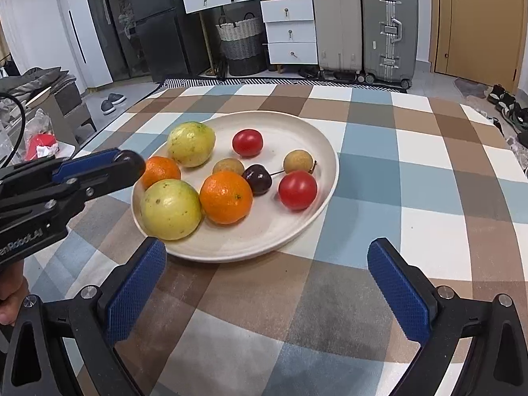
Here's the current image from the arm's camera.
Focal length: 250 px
Do you know how wide the red tomato at x=298, y=186 is? No need to be exact. -> 31 mm
Based on this photo, what's the distance between the red tomato at x=298, y=186 and the plate at x=270, y=227? No need to be exact. -> 40 mm
